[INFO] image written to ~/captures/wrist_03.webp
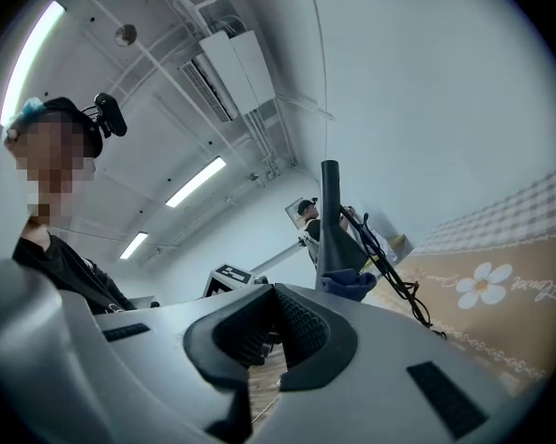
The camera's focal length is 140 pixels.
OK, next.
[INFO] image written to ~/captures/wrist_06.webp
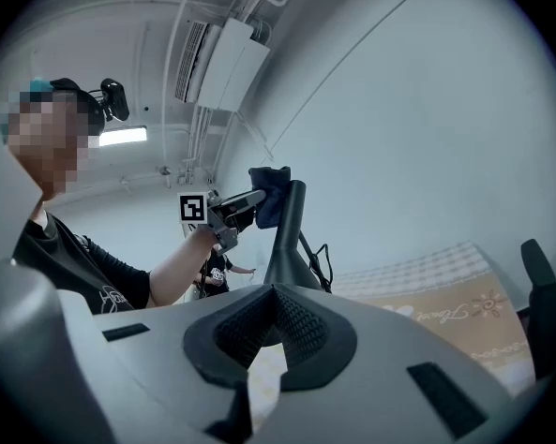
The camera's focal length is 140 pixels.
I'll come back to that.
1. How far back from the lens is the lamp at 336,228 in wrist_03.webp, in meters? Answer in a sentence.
The scene depth at the lamp at 336,228 in wrist_03.webp is 0.286 meters.
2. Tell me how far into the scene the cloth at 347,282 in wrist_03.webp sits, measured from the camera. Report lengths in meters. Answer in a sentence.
From the lens, the cloth at 347,282 in wrist_03.webp is about 0.182 meters away.
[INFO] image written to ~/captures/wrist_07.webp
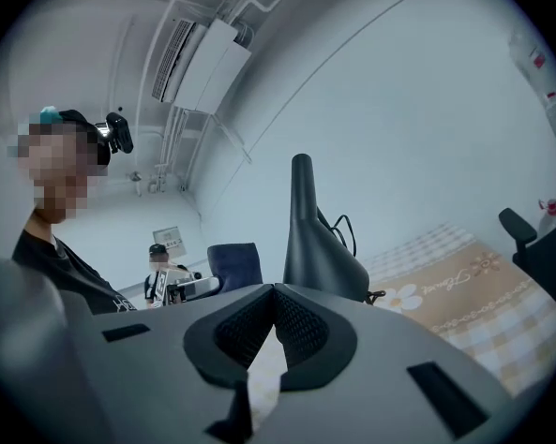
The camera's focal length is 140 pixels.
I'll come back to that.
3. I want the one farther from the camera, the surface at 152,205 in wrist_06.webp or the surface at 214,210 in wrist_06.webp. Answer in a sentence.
Depth comparison of the surface at 152,205 in wrist_06.webp and the surface at 214,210 in wrist_06.webp: the farther is the surface at 152,205 in wrist_06.webp.
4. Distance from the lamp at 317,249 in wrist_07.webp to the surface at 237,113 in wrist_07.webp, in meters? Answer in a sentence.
The distance of the surface at 237,113 in wrist_07.webp from the lamp at 317,249 in wrist_07.webp is about 1.955 meters.
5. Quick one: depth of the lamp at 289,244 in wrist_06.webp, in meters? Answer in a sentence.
Relative to the camera, the lamp at 289,244 in wrist_06.webp sits at a depth of 0.252 meters.
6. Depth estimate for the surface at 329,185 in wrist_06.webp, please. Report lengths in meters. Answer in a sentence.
Relative to the camera, the surface at 329,185 in wrist_06.webp sits at a depth of 1.036 meters.
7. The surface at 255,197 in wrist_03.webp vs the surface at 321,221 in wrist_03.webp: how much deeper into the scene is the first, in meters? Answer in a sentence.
The surface at 255,197 in wrist_03.webp is farther from the camera than the surface at 321,221 in wrist_03.webp by 2.947 meters.
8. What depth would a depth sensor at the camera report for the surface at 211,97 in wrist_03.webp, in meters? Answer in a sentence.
The z-distance from the camera to the surface at 211,97 in wrist_03.webp is 1.146 meters.
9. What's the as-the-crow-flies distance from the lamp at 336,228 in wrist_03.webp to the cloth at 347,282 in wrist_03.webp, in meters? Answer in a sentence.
The straight-line distance between the lamp at 336,228 in wrist_03.webp and the cloth at 347,282 in wrist_03.webp is 0.129 meters.
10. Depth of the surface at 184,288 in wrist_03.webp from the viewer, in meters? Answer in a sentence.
Along the camera's viewing axis, the surface at 184,288 in wrist_03.webp is 3.222 meters out.
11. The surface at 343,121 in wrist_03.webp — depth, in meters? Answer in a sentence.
The z-distance from the camera to the surface at 343,121 in wrist_03.webp is 1.080 meters.
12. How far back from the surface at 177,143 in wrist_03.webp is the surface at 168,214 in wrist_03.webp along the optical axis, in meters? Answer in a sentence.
Behind the surface at 177,143 in wrist_03.webp, at a greater camera distance, sits the surface at 168,214 in wrist_03.webp, by 0.899 meters.
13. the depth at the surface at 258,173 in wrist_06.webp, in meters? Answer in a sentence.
Looking through the camera, the surface at 258,173 in wrist_06.webp is about 0.294 meters away.
